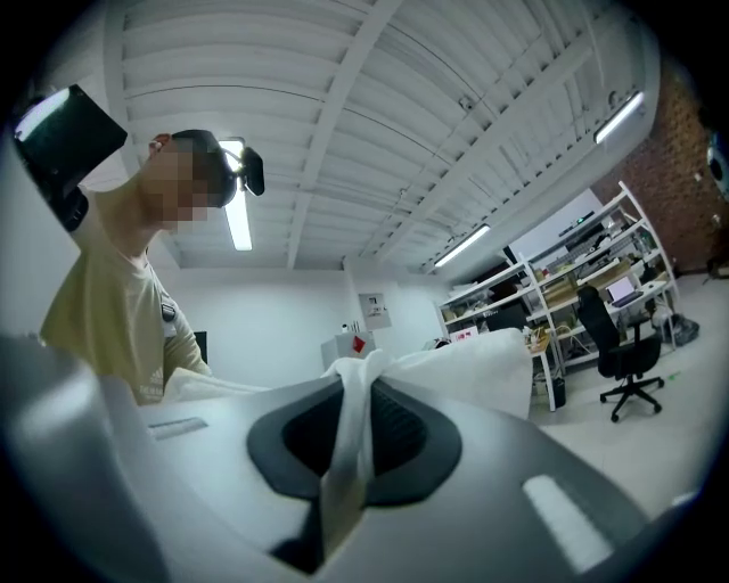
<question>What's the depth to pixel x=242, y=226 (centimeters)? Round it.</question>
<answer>Roughly 148 cm from the viewpoint.</answer>
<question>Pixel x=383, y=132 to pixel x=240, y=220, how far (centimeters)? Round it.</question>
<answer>roughly 174 cm</answer>
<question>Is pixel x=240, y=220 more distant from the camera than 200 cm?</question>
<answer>no</answer>
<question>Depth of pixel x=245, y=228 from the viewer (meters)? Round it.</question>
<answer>Depth: 1.51 m.</answer>
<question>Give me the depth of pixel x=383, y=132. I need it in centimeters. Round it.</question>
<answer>Its depth is about 145 cm.</answer>
